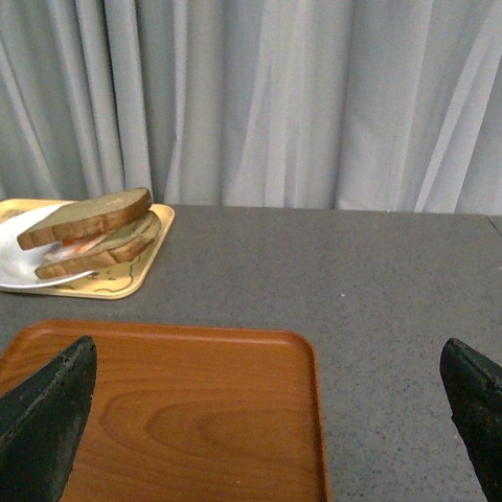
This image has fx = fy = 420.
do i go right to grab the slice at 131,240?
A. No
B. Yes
A

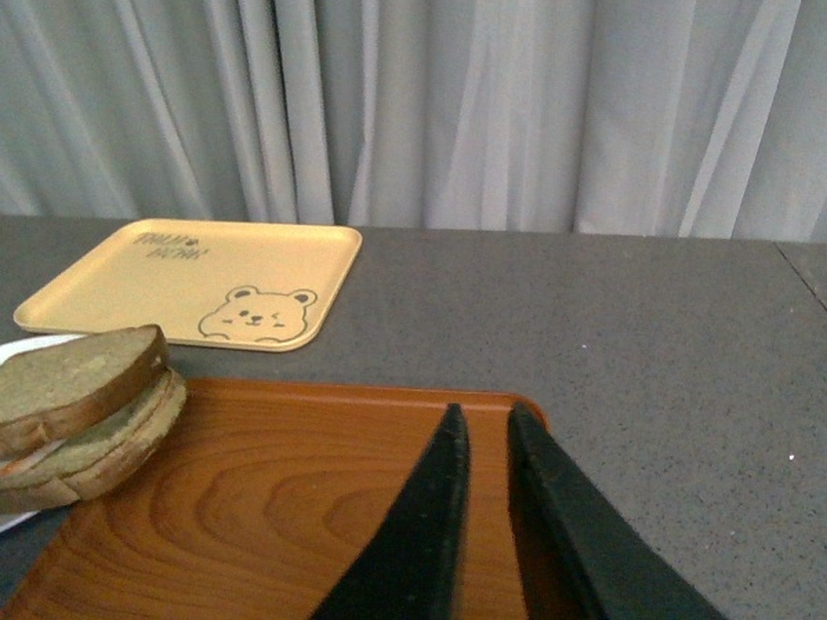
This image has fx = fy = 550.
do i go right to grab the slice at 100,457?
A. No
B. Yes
A

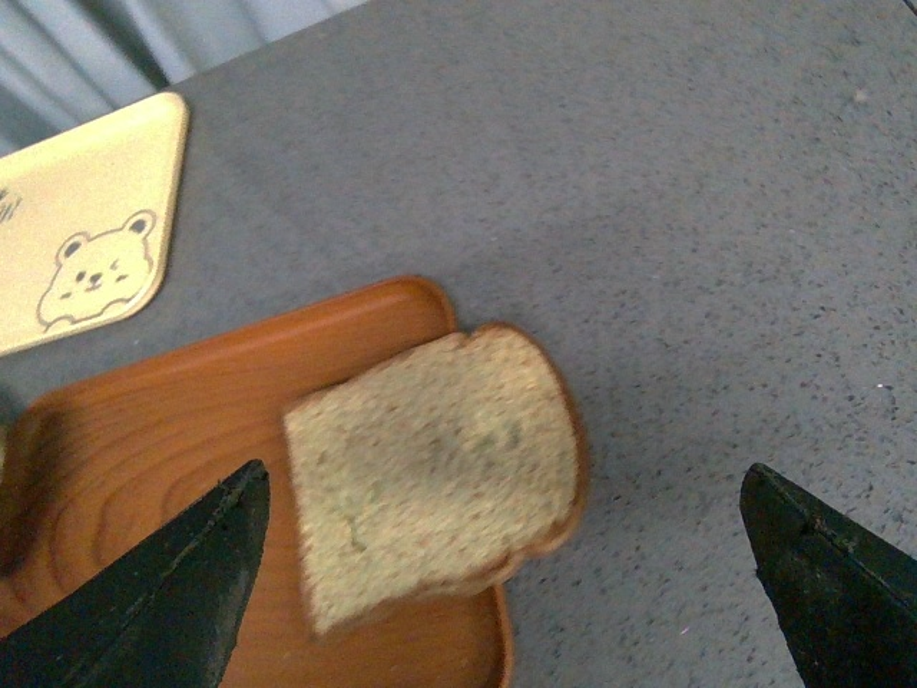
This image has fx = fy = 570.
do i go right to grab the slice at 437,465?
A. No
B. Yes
A

